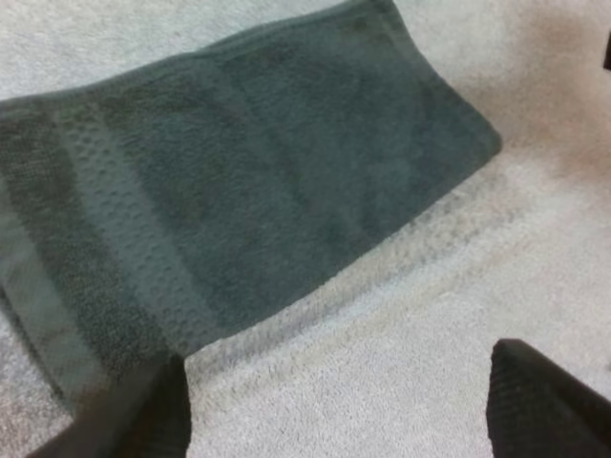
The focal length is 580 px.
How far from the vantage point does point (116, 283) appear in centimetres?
28.1

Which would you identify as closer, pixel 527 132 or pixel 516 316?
pixel 516 316

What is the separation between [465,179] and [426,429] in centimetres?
16.7

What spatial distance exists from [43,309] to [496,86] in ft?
1.118

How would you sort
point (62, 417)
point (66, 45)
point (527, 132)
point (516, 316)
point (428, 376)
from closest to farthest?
point (62, 417) → point (66, 45) → point (428, 376) → point (516, 316) → point (527, 132)

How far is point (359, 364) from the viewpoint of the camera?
0.328 meters

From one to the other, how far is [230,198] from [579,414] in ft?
0.849

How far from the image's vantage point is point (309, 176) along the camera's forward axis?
34.4cm

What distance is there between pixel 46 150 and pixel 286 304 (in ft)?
0.467

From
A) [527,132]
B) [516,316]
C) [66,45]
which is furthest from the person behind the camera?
[527,132]

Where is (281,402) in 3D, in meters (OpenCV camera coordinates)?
(-0.020, 0.084, 0.303)

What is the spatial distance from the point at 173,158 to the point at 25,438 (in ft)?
0.488

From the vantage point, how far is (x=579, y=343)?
0.409 metres

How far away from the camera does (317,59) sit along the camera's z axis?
367mm

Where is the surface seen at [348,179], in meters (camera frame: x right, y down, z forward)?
(0.018, -0.037, 0.355)

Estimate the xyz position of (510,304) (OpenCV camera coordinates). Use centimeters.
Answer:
(12.7, 4.4, 38.9)

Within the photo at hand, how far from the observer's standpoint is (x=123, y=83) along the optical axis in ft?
1.008

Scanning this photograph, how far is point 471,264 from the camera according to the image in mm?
382

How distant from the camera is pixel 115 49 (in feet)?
1.018

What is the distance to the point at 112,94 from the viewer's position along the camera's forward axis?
0.994 ft

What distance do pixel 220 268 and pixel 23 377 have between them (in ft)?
0.335

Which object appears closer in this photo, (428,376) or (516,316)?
(428,376)
